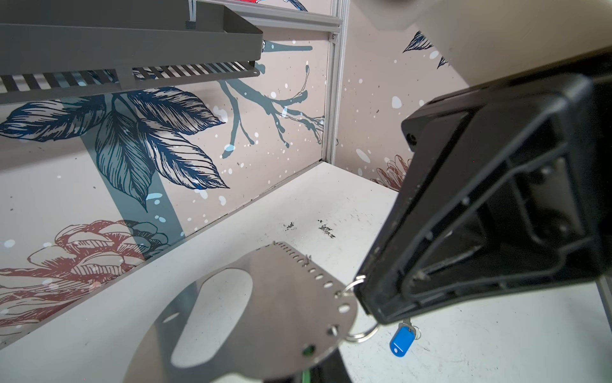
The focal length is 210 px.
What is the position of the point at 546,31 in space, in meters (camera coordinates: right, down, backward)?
(0.078, -0.047, -0.069)

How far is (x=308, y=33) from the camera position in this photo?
611 mm

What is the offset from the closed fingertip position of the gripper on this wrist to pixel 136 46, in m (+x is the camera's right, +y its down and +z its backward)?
(-0.179, -0.191, -0.134)

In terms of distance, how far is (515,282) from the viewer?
0.252 feet

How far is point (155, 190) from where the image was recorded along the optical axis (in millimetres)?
449

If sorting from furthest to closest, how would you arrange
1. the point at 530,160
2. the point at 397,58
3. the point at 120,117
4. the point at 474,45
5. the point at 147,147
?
1. the point at 397,58
2. the point at 147,147
3. the point at 120,117
4. the point at 474,45
5. the point at 530,160

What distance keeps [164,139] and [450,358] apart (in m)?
0.610

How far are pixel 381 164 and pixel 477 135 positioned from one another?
713 mm

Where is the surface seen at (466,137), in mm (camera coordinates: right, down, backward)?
(57, -17, -76)

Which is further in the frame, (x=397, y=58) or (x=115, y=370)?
(x=397, y=58)

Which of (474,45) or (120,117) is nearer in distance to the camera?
(474,45)

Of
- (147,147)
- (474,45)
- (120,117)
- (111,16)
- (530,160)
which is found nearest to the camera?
(530,160)

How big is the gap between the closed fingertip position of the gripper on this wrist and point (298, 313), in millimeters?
11

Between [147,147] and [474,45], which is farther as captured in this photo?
[147,147]

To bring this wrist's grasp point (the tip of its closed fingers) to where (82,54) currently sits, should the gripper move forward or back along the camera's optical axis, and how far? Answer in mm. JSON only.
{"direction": "forward", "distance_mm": 108}

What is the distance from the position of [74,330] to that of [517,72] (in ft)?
1.879

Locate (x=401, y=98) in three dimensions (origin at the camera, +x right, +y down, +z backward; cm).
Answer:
(28.1, -24.2, -62.4)

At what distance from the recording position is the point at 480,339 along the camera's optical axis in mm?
341

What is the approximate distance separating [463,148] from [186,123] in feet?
1.645

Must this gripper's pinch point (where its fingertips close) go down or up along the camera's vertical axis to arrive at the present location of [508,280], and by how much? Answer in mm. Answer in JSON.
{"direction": "up", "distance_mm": 19}

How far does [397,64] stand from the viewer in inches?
23.60

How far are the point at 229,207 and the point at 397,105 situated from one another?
566 mm

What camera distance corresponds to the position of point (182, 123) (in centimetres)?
45.0

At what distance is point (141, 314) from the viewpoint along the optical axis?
1.184ft

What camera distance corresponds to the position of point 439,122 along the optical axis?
0.095 m

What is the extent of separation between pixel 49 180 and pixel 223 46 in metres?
0.331

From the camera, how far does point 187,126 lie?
458 mm
